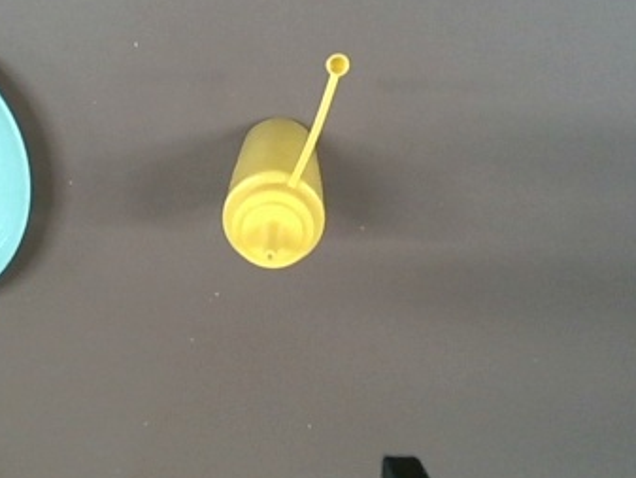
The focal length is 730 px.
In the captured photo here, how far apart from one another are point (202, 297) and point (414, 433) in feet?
0.605

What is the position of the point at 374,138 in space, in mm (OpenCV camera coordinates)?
(35, -64, 473)

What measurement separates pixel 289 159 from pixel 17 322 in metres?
0.269

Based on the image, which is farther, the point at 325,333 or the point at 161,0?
the point at 325,333

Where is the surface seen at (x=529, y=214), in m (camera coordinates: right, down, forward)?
(0.135, -0.016, 0.495)

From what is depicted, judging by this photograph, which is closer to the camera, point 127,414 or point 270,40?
point 270,40

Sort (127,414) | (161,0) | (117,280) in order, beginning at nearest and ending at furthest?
(161,0) < (117,280) < (127,414)

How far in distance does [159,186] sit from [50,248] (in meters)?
0.091

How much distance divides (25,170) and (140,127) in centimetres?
7.9

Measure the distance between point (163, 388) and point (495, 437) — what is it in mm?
243

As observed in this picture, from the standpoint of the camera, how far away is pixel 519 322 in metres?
0.521

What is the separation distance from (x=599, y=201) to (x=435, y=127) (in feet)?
0.385

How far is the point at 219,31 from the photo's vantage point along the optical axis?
17.53 inches

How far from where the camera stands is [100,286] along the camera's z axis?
0.501m

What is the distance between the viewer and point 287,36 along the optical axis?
0.449 metres

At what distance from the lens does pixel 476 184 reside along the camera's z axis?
487 millimetres

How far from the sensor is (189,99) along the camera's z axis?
45.9 cm

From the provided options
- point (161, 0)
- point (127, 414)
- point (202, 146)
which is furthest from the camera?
point (127, 414)

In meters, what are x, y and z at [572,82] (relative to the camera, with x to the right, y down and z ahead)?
(0.155, -0.097, 0.467)

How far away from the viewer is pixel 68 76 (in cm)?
45.0

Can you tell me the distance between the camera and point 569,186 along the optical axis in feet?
1.606

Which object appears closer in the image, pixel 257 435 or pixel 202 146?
pixel 202 146

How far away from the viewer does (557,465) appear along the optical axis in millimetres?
562
